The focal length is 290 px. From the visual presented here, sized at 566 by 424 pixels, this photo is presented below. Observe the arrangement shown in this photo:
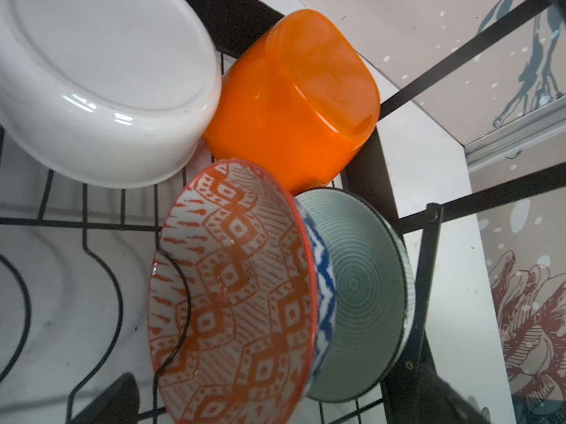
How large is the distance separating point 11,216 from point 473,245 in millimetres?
554

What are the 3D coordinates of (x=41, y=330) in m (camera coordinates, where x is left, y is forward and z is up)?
(0.122, 0.143, -0.056)

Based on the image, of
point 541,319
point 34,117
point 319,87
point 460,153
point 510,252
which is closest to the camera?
point 34,117

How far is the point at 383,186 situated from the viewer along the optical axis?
25.0 centimetres

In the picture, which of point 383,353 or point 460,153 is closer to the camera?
point 383,353

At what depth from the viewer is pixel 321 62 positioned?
18.4cm

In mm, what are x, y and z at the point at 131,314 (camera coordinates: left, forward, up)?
(89, 168, -56)

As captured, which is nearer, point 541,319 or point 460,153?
point 541,319

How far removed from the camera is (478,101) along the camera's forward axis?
545 millimetres

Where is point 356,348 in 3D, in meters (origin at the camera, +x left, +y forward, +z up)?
(-0.043, 0.166, -0.074)

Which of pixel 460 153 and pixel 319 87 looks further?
pixel 460 153

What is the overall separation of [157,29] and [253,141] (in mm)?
74

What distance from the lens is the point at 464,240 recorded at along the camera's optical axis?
18.04 inches

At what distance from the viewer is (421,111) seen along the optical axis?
52.2 centimetres

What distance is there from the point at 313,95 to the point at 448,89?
18.87 inches

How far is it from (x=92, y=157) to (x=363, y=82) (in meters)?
0.171

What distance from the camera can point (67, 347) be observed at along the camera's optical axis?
0.481 feet

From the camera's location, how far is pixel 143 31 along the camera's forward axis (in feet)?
0.484

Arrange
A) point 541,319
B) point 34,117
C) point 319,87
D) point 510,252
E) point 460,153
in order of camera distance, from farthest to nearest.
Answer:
point 460,153, point 510,252, point 541,319, point 319,87, point 34,117

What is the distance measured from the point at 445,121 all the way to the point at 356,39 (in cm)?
25.2

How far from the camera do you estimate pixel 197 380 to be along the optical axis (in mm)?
149

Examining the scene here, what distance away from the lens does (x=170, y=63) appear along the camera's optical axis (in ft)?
0.495

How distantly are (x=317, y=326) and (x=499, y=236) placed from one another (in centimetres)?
59.0
